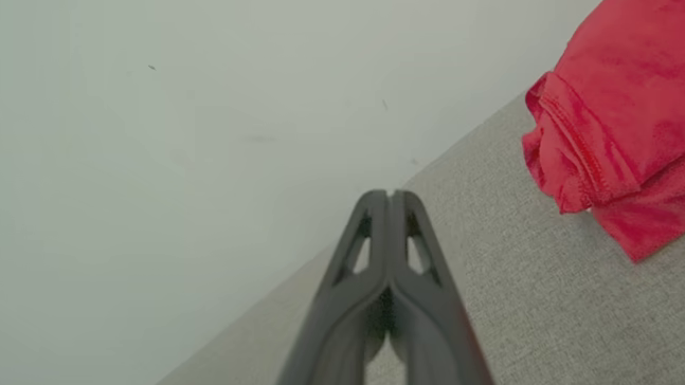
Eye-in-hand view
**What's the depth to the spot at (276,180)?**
0.750 m

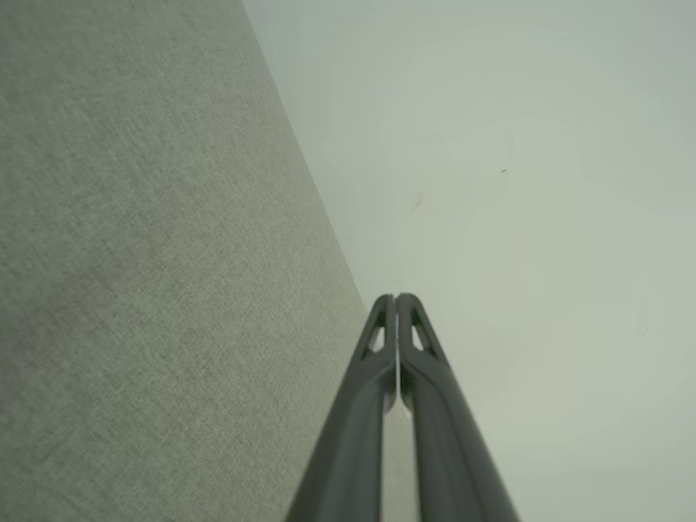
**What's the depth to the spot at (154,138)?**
0.183 m

